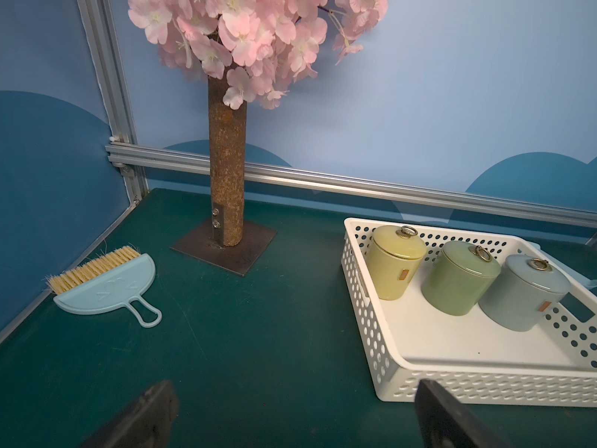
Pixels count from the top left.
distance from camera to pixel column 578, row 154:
577 millimeters
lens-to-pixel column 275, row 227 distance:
500 millimeters
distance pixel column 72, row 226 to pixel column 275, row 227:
347 millimeters
